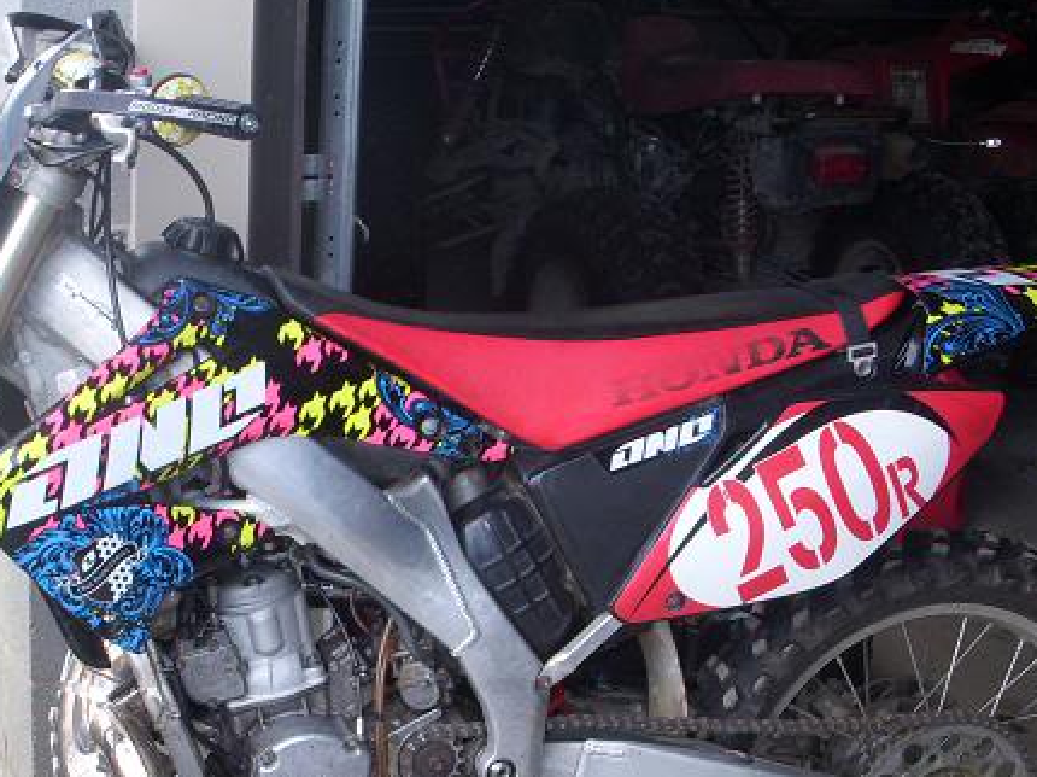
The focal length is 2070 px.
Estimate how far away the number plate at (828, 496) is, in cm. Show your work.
Edge pixels: (674, 585), (951, 440)
Actual span ≈ 35.2 cm
Span in the image = √((951 − 674)² + (585 − 440)²) = 313 px
Distance from the camera = focal length × actual span / span in the image = 2070 × 35.2 / 313 = 232.8 cm
